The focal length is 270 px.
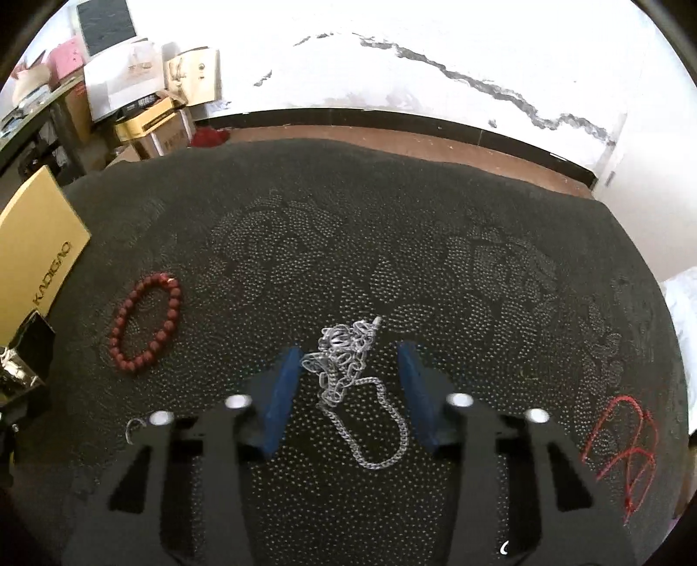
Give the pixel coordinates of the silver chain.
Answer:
(349, 379)

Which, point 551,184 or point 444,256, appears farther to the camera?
point 551,184

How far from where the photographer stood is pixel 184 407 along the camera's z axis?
0.340ft

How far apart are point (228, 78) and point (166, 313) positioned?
1598mm

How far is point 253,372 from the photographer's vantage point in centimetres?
11.6

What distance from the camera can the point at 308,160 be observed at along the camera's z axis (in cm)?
22.0

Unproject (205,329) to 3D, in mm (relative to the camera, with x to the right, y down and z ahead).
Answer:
(-79, 24, 128)

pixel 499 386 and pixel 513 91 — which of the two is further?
pixel 513 91

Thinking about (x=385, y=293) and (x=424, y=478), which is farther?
(x=385, y=293)

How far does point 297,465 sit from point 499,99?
1500 mm

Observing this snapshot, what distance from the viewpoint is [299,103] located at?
3.857 ft

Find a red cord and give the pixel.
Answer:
(629, 452)

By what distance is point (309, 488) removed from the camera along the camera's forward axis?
0.09 meters

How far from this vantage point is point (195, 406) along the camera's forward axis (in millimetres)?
105

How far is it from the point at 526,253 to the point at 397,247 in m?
0.10

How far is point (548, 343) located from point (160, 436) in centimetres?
18.2

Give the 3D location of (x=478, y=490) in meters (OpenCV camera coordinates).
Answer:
(0.028, 0.045, 0.040)

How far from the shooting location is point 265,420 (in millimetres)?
70

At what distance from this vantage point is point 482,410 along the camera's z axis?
0.226 feet
